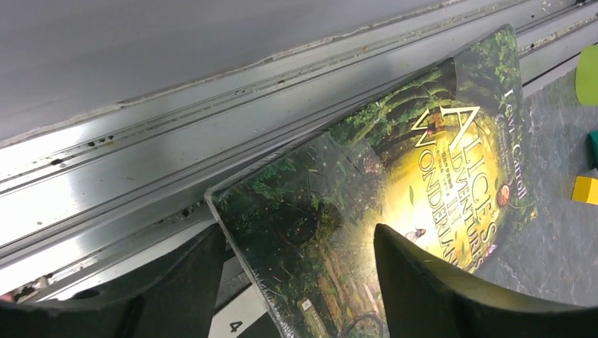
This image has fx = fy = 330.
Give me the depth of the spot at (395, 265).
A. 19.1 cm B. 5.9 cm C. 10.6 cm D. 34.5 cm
C.
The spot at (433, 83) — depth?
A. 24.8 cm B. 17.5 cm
B.
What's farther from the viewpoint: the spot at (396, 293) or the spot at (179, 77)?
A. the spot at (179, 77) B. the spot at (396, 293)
A.
